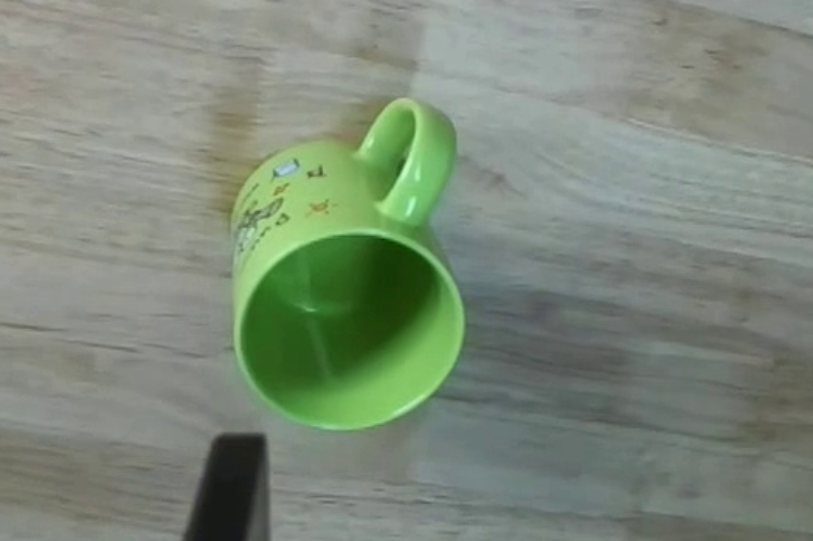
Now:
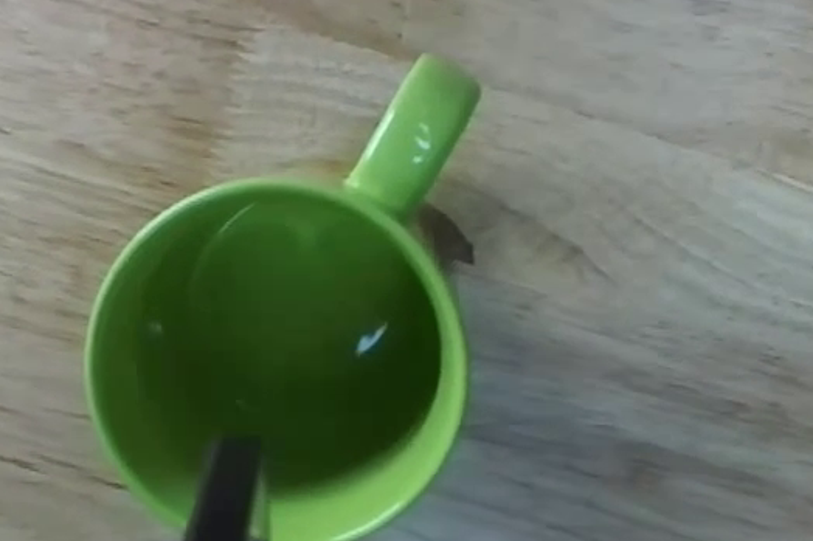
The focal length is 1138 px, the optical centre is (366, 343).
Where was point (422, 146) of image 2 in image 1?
[429, 187]
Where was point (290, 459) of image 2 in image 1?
[336, 345]
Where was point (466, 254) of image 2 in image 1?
hidden
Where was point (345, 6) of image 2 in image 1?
[337, 29]
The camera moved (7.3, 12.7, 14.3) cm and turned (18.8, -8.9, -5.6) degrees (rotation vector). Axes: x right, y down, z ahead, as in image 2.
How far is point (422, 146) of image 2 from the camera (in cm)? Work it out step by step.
Same point in image 1: (429, 187)
Lens distortion: small
With the camera's turn undone = (429, 187) rotated by (-18.8, 8.9, 5.6) degrees = (609, 581)
Parallax in y = 581 - 146 = 435 px
Pixels from centre = 581 - 343 = 238 px
Depth = (focal length * move down - pixels from centre * move ahead) / parallax = (1138 * 12.7 - 238 * 14.3) / 435 = (14452.6 - 3403.4) / 435 = 11049.2 / 435 = 25.4 cm
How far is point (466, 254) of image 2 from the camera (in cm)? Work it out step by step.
Same point in image 1: hidden, so can't triangulate
Estimated depth: about 34.0 cm
